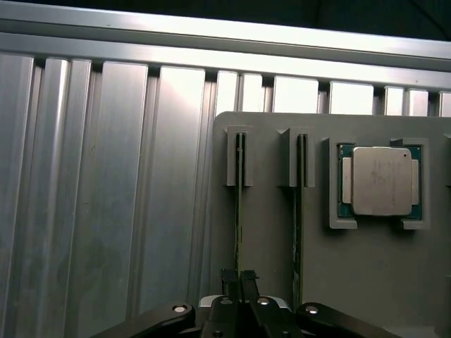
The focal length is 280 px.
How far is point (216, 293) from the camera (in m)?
0.18
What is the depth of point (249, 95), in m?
0.19
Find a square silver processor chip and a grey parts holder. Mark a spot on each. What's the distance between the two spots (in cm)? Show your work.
Square silver processor chip: pixel (381, 168), depth ~ 17.1 cm
Grey parts holder: pixel (379, 271), depth ~ 18.3 cm
Gap in the image plane ~ 6.8 cm
Depth gap = 18.3 - 17.1 = 1.2 cm
Distance = sqrt(gap in the image plane**2 + depth gap**2) = sqrt(6.8**2 + 1.2**2) = 6.9 cm
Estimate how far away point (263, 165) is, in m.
0.18
